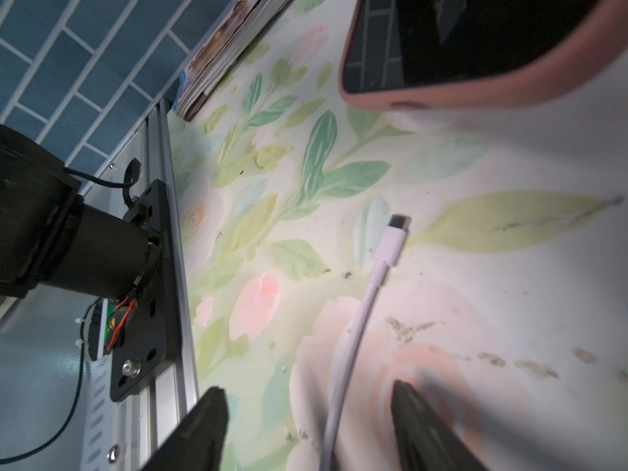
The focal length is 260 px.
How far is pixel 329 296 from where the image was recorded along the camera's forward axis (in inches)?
5.25

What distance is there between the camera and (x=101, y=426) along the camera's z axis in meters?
0.19

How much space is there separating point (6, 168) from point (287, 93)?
18.8 centimetres

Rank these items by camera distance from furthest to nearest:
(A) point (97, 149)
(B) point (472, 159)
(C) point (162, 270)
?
(A) point (97, 149), (C) point (162, 270), (B) point (472, 159)

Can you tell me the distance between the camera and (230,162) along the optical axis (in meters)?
0.23

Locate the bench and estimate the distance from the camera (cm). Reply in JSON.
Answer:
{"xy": [512, 285], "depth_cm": 9.7}

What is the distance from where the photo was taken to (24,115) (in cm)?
35.8

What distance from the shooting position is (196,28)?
0.39m

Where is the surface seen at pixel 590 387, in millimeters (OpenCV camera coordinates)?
(80, 41, 79)

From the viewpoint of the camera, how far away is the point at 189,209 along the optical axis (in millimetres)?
240

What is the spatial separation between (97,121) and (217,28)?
228 millimetres

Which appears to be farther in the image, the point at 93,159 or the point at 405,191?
the point at 93,159

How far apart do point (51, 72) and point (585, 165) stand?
21.43 inches

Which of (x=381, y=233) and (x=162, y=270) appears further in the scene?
(x=162, y=270)

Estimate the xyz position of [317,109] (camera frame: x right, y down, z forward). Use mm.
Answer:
(2, -85, 196)

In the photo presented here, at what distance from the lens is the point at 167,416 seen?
0.247 feet

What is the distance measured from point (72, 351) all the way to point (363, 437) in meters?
0.32

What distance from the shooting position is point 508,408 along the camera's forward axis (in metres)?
0.09
